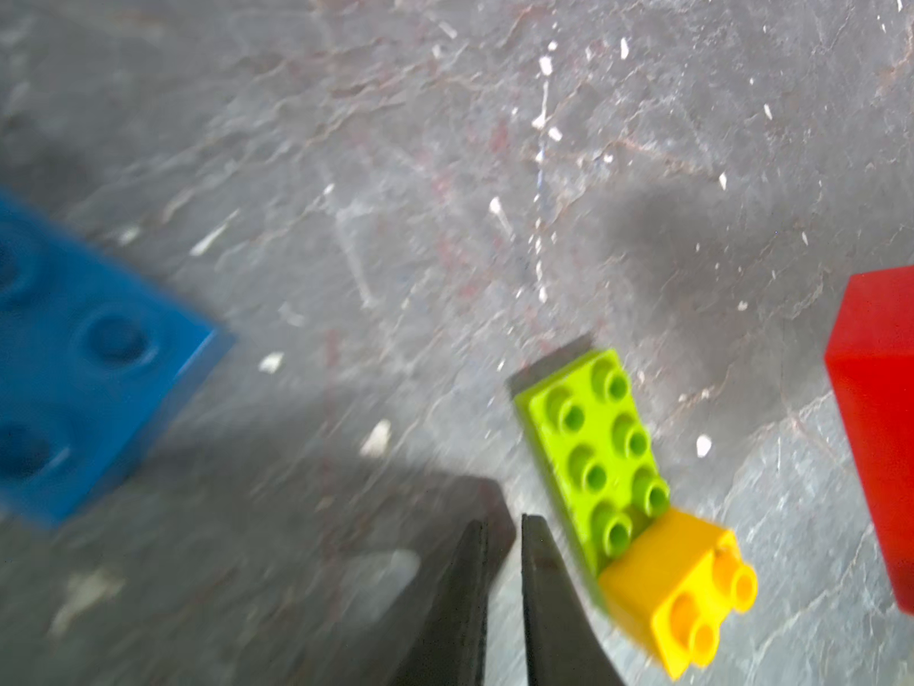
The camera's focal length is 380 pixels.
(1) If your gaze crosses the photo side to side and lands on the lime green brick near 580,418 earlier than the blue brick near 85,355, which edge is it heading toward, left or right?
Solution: left
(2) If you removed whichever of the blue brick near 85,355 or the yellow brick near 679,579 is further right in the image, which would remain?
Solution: the blue brick
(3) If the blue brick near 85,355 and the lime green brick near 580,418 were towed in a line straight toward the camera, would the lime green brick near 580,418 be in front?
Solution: no
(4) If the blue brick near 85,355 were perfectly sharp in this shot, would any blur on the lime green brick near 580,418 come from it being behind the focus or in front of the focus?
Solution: behind the focus
